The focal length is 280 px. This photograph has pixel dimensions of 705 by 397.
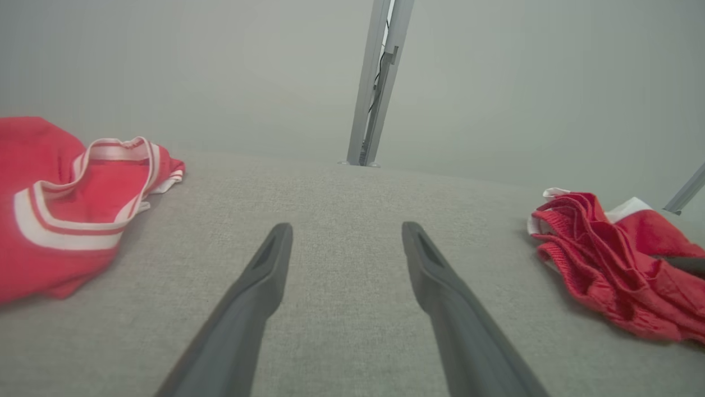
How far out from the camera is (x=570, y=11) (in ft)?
1.778

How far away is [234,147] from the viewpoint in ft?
2.089

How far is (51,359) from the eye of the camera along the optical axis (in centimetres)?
12.4

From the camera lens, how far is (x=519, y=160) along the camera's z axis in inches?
28.17

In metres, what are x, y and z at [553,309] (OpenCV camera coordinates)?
(0.154, 0.085, 0.203)

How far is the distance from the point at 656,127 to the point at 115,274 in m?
1.100

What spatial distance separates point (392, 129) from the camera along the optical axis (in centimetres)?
65.3

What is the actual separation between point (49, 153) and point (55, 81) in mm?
488

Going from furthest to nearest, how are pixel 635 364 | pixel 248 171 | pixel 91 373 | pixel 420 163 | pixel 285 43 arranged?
pixel 420 163 → pixel 285 43 → pixel 248 171 → pixel 635 364 → pixel 91 373

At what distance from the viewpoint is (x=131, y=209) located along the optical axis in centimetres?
20.3

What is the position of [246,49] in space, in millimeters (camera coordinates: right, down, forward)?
(-204, -286, 534)

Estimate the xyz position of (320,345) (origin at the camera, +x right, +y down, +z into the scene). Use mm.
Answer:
(-18, 84, 152)

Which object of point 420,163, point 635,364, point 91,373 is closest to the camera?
point 91,373

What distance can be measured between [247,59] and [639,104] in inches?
36.05

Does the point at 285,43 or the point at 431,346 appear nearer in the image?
the point at 431,346

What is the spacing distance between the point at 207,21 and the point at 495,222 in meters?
0.586

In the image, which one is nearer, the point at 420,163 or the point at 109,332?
the point at 109,332

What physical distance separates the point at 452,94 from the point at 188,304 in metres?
0.629

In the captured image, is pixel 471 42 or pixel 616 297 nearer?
pixel 616 297

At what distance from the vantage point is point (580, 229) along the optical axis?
23.8 centimetres

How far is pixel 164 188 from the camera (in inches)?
10.02

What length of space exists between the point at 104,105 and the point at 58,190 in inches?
20.15

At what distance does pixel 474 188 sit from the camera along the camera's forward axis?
38.0 centimetres
